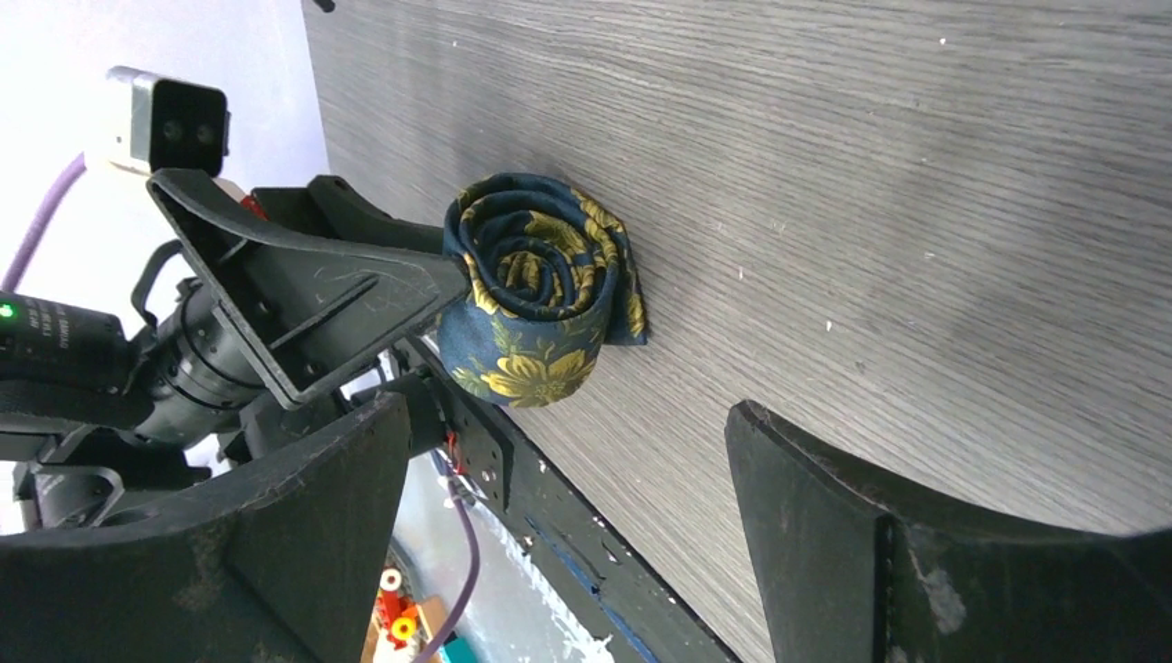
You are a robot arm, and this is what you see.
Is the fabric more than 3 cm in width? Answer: Yes.
